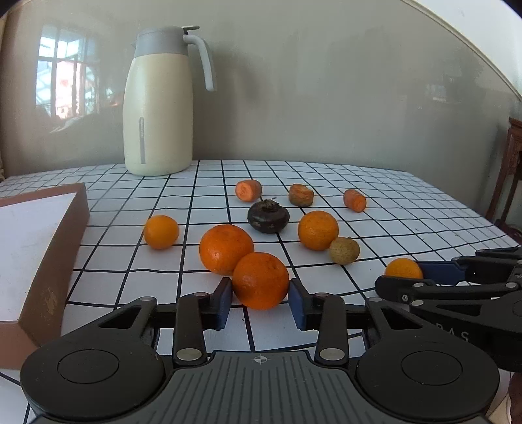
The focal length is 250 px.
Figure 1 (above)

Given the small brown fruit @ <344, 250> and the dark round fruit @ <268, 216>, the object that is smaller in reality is the small brown fruit.
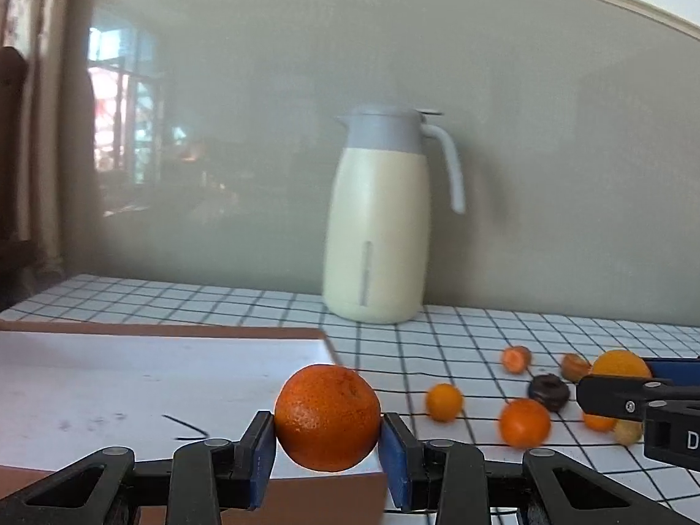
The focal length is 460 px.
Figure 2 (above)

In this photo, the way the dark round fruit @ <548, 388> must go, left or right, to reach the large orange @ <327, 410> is left.
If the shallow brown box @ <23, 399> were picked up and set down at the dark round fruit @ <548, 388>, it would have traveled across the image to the right.
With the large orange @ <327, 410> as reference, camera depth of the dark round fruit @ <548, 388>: farther.
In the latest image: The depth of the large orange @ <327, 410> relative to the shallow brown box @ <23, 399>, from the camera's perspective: closer.
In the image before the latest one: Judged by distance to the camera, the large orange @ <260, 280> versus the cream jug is closer.
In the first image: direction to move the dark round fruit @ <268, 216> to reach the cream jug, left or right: left
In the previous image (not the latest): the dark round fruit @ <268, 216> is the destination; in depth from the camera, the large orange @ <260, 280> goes farther
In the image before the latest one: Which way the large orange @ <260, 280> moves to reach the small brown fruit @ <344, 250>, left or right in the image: right.
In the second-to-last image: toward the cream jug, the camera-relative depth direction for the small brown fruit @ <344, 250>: farther
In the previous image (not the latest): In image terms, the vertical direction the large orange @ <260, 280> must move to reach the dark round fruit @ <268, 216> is up.
